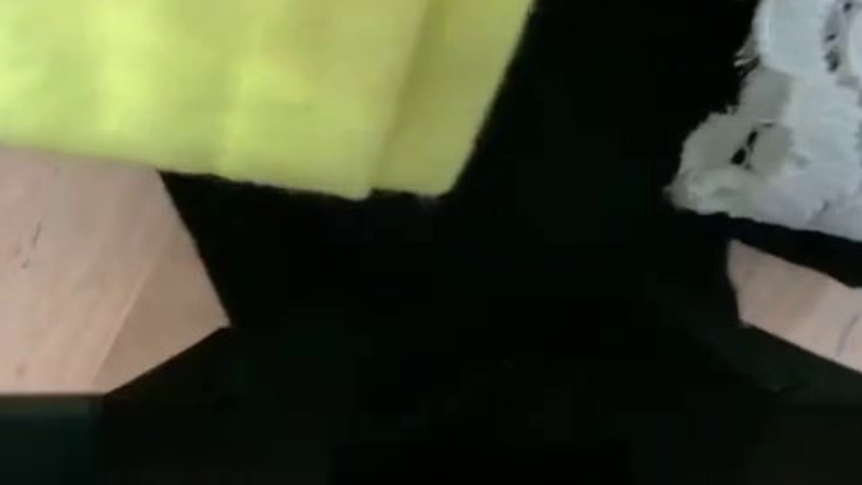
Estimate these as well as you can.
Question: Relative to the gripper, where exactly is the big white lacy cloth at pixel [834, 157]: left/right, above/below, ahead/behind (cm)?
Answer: Right 4 cm, up 3 cm, back 3 cm.

